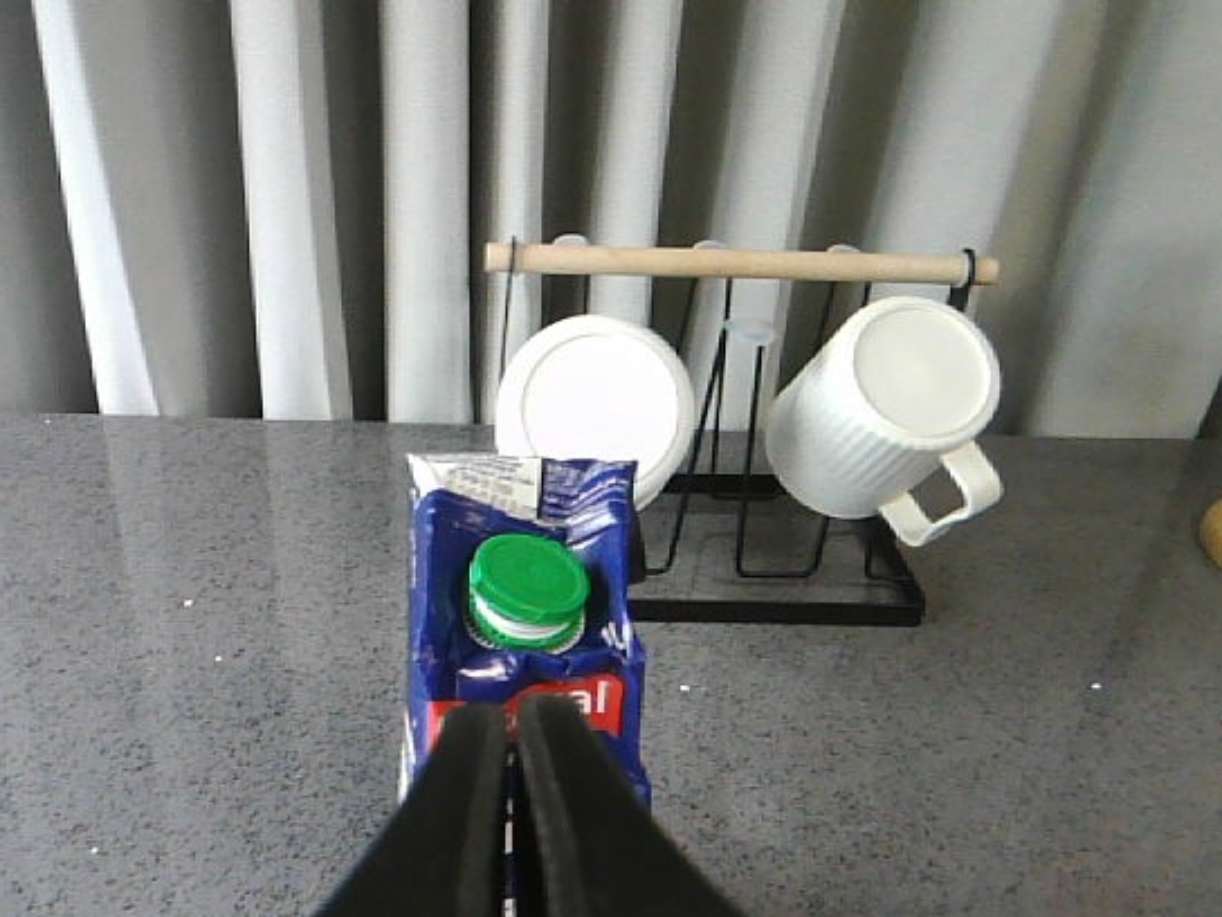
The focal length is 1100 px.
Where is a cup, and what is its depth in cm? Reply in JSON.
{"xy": [888, 405], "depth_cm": 47.9}
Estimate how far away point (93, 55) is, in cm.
59.5
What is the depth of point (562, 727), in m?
0.10
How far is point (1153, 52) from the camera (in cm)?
63.9
